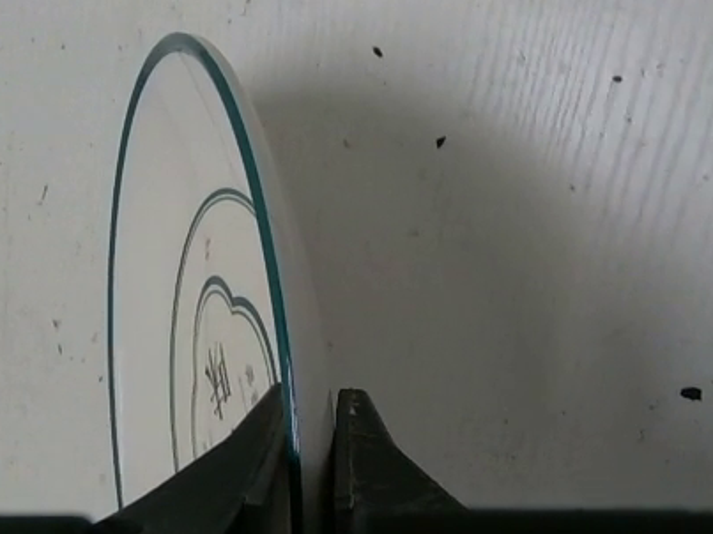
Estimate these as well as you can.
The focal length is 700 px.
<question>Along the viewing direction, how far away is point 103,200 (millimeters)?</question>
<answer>Point 103,200 sits about 269 mm away.</answer>
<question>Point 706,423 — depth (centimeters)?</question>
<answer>Close to 15.5 cm.</answer>
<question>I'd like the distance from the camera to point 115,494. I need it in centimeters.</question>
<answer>Point 115,494 sits about 28.4 cm away.</answer>
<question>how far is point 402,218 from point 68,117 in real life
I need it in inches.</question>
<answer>It's about 6.2 in.</answer>
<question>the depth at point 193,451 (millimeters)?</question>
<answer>The depth is 223 mm.</answer>
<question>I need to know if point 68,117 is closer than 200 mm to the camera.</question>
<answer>no</answer>
